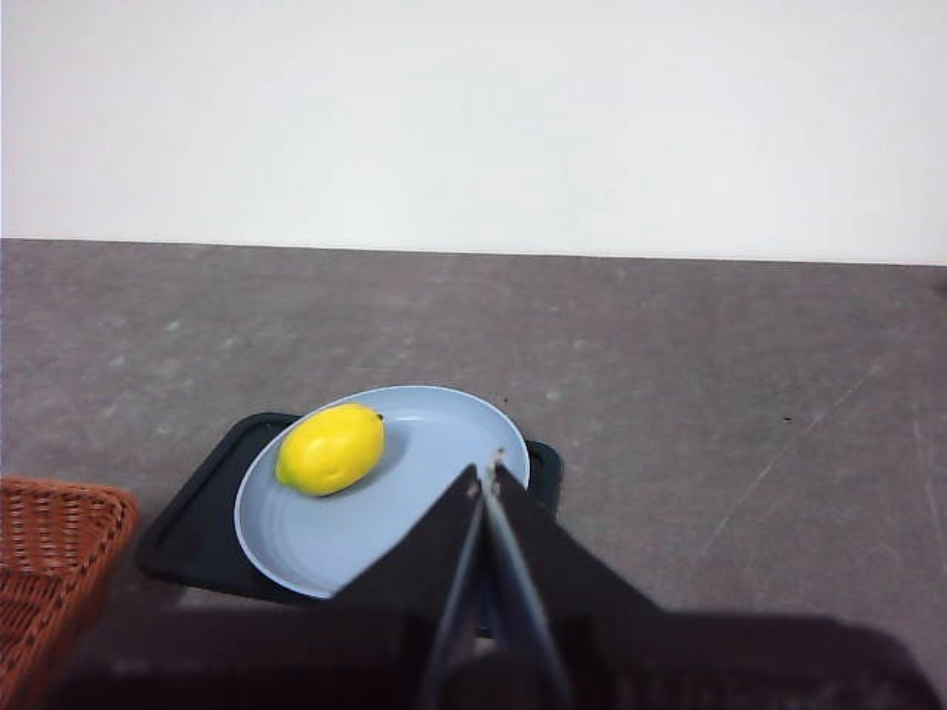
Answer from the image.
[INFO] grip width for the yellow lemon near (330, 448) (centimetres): 5.5
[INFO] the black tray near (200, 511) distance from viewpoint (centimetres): 47.5
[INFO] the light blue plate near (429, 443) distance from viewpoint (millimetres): 510
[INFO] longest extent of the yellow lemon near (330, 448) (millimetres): 79
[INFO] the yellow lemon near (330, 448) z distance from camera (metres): 0.449
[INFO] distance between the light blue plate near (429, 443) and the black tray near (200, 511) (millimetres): 169
